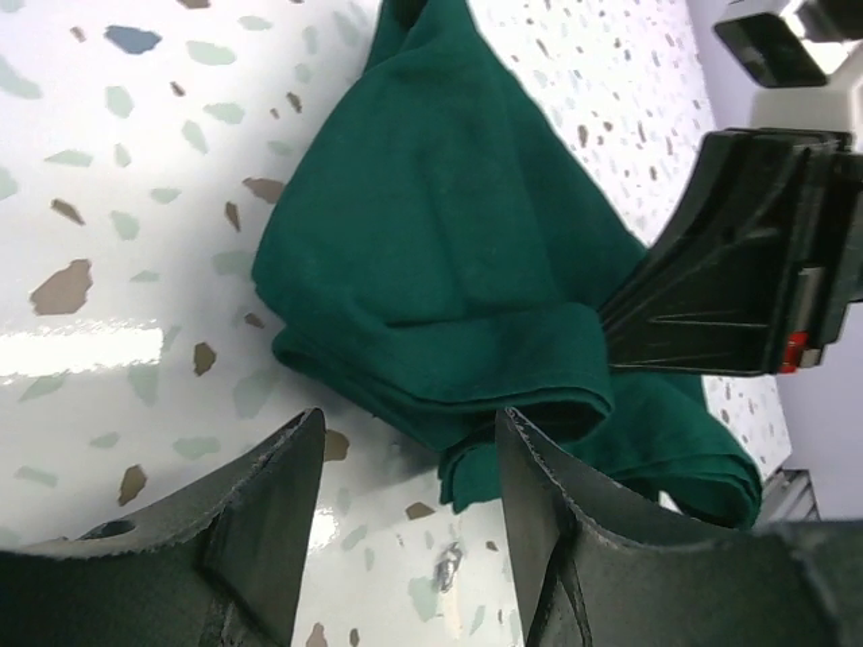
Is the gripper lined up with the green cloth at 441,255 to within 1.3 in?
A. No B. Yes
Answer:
B
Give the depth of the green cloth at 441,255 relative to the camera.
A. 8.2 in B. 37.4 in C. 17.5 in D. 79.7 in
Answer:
A
